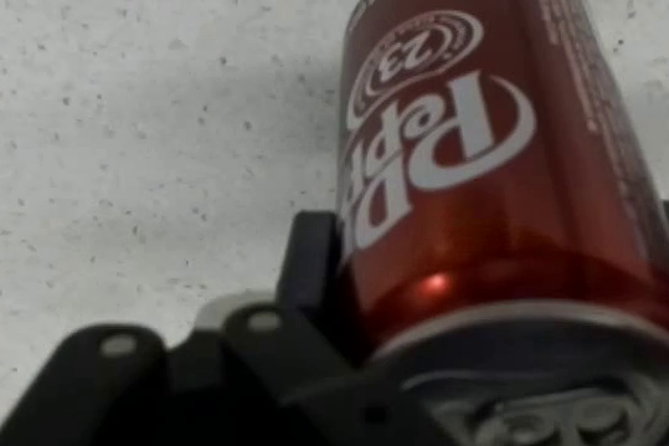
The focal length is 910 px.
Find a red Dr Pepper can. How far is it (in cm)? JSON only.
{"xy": [510, 282], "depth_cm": 12.4}
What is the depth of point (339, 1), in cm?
22.7
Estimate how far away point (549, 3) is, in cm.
18.0
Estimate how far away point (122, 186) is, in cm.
27.8
